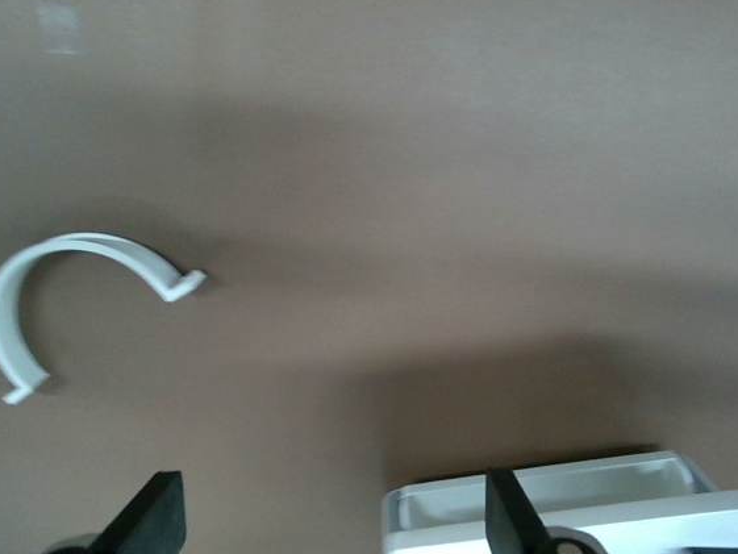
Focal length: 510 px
### Looking at this photo, what's the depth of point (490, 527), in m? No need to be exact.
0.14 m

### What's the distance from my viewpoint to point (699, 219), in m? No need to be exact.
0.40 m

### How far away does point (0, 350) sit from the point where this was shot, in m? No need to be exact.
0.40 m

### Calculate the distance from point (380, 49) to point (371, 438). Measure in m. No need to be exact.
0.32 m

### Guess how far point (105, 448) is from the lens. Measure in m. No need to be exact.
0.46 m

### depth of point (641, 284)
Measure in m. No need to be exact.
0.41 m

### How far is point (380, 49) from where the picture was taken, in m? No need to be exact.
0.35 m

